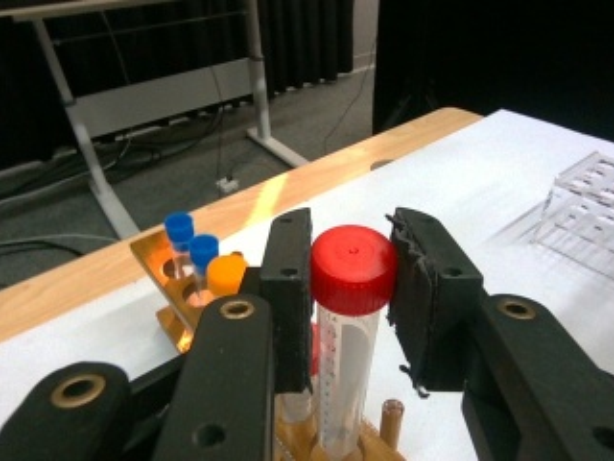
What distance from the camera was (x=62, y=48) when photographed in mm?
1628

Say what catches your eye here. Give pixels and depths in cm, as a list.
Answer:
- red-capped tube (350,317): 9.2 cm

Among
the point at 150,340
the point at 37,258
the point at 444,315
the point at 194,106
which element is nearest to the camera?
the point at 444,315

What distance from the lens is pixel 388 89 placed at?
1563 mm

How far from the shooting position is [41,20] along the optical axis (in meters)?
1.256

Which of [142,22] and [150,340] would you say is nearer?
[150,340]

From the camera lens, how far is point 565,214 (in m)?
0.365

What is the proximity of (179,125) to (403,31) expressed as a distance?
126.4 centimetres

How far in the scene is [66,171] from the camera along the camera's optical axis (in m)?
1.820

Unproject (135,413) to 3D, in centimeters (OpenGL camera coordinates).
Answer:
(-2.6, -2.8, -6.3)

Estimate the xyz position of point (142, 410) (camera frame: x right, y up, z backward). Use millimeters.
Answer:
(-26, -28, -66)

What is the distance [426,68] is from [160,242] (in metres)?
1.429

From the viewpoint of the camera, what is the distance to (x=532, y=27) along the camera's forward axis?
106.1 cm

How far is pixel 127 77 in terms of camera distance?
181.7 centimetres

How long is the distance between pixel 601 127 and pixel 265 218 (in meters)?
0.911

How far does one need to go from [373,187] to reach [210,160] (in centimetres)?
150.5

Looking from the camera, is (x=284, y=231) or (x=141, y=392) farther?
(x=284, y=231)

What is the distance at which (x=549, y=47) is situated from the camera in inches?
40.51
